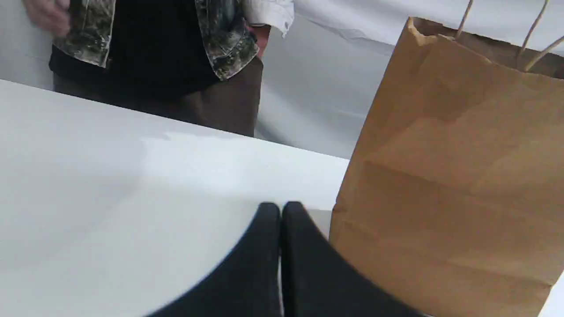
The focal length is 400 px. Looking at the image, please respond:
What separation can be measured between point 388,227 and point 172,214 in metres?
0.230

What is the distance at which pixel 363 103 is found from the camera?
121.9 centimetres

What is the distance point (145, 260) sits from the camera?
1.201 feet

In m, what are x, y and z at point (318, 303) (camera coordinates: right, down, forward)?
(0.007, 0.027, 0.064)

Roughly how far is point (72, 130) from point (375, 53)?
834 mm

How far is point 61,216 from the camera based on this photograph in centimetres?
39.3

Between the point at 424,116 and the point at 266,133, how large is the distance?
94.2cm

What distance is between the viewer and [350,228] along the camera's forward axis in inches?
15.91

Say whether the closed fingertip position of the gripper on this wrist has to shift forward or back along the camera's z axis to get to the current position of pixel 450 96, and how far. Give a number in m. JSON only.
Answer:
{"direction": "forward", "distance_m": 0.194}

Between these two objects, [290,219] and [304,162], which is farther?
[304,162]

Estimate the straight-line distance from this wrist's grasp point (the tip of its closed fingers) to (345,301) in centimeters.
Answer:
5.7

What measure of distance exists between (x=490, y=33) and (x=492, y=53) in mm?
800

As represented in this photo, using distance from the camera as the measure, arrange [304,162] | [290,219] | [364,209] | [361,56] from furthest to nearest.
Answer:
[361,56], [304,162], [364,209], [290,219]

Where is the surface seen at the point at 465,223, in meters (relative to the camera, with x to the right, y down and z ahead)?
(0.170, 0.079, 0.361)

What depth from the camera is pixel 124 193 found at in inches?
17.87

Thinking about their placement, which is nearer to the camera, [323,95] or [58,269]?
[58,269]

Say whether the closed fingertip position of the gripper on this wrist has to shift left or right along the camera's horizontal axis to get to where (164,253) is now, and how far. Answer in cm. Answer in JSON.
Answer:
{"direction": "left", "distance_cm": 11.0}

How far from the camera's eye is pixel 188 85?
72.3 cm

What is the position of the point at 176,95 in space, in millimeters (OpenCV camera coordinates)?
(-185, -73, 731)

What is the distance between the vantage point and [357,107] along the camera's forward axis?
1.227m

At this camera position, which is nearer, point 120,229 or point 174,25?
point 120,229

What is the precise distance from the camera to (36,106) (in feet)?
1.987

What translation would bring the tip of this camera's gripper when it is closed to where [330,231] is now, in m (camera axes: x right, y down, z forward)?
(0.062, 0.087, 0.357)

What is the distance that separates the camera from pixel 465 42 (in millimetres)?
441

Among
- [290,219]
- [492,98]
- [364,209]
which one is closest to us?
[290,219]

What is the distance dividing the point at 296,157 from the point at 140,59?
32.0 cm
